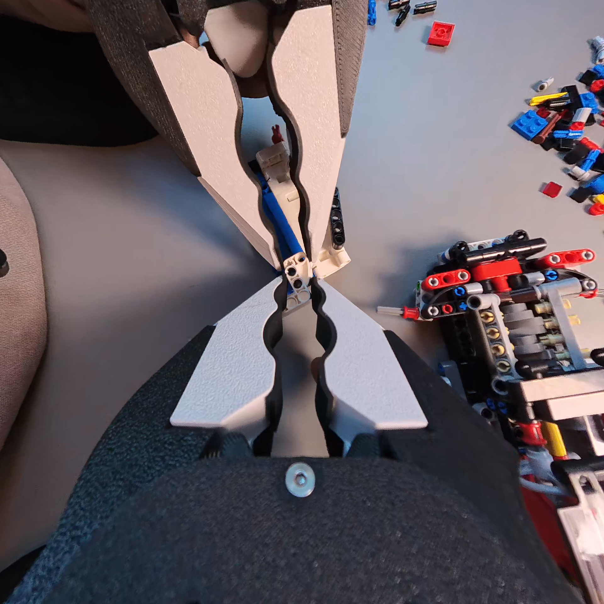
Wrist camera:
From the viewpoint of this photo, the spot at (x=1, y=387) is 0.152 m away.
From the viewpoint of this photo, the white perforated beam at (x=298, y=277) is 0.143 m away.
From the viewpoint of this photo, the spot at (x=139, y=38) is 0.085 m away.
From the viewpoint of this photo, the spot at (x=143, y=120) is 0.191 m away.
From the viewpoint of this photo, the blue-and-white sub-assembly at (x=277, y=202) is 0.174 m away.
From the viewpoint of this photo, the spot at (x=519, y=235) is 0.141 m away.
